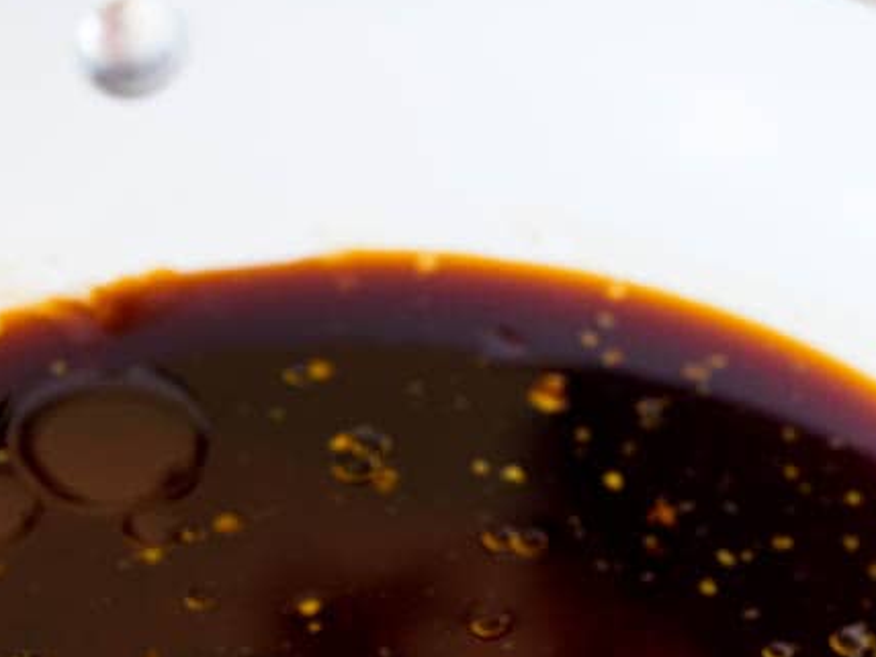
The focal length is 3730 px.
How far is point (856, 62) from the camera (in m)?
0.621
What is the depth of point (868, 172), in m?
0.623
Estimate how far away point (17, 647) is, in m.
0.553
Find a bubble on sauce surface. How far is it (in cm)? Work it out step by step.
Position in the image: (111, 439)
Edge pixels: (11, 434), (207, 443)
Size in the image = sqrt((207 - 11)^2 + (443 - 434)^2) = 196 px
Real size: about 3.1 cm
Distance = focal length * real size / size in the image = 3730 * 3.1 / 196 = 59.0 cm
